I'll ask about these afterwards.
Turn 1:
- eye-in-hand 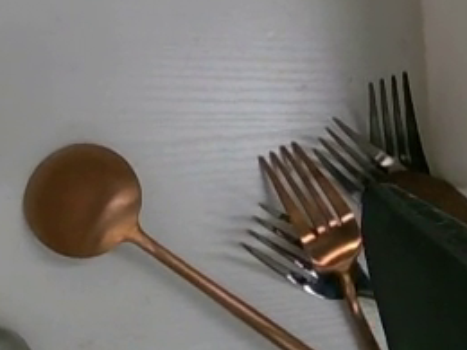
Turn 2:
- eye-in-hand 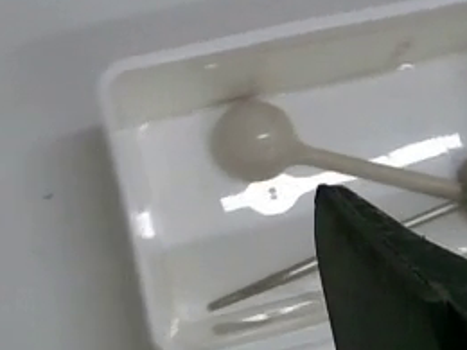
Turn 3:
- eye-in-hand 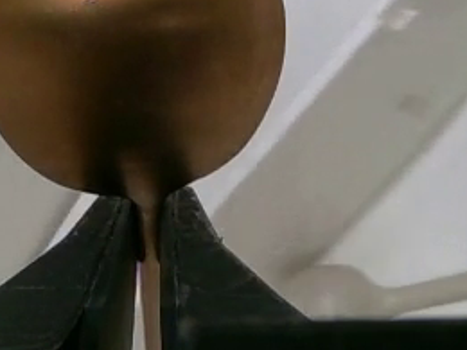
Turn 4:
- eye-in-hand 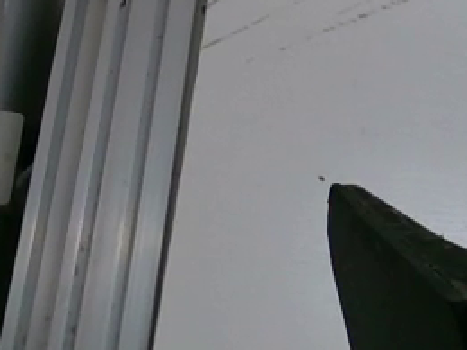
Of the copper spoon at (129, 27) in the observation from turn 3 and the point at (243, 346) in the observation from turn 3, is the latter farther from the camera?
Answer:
no
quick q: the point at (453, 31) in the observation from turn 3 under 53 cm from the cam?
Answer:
yes
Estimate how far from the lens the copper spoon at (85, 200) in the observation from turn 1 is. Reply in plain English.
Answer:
The copper spoon at (85, 200) in the observation from turn 1 lies at roughly 28.7 cm from the camera.
